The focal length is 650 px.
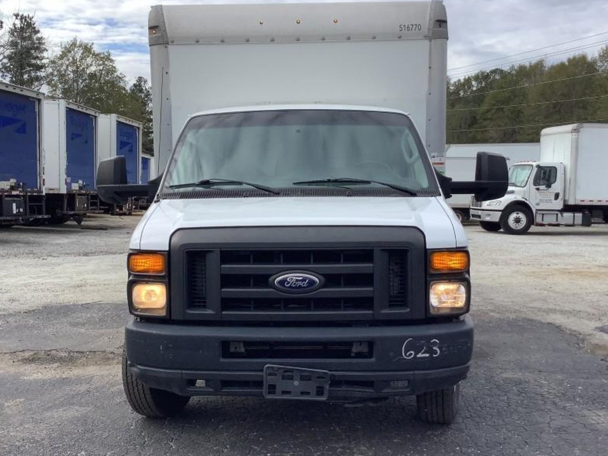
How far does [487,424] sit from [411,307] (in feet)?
4.10

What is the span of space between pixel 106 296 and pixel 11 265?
4055 millimetres

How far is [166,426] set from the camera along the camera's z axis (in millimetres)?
4109

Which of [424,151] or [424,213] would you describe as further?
[424,151]

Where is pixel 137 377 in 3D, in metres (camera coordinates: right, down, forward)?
(-0.93, 0.83, 3.59)

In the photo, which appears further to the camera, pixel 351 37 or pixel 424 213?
pixel 351 37

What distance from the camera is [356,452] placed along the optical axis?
3756 mm

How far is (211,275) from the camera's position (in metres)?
3.49

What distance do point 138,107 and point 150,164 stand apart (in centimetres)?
3458

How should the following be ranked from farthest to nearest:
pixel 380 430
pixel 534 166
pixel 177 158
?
pixel 534 166, pixel 177 158, pixel 380 430

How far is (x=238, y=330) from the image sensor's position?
344 cm

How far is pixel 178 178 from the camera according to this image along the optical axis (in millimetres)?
4633

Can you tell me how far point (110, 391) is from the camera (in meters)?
4.80

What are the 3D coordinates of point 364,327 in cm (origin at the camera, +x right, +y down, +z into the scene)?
(32, 53, 349)

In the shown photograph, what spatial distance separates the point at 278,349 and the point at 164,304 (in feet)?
2.18

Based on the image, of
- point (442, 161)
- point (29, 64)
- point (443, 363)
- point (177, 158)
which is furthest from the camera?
point (29, 64)

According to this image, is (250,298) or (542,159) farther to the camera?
(542,159)

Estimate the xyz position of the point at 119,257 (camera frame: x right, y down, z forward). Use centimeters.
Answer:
(-371, 59, 1303)

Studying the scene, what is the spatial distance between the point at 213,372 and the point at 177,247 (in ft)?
2.27

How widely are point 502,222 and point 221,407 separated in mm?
17858

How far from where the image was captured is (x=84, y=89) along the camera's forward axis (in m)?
58.0

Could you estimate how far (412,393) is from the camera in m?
3.50

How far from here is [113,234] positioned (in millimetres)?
18766
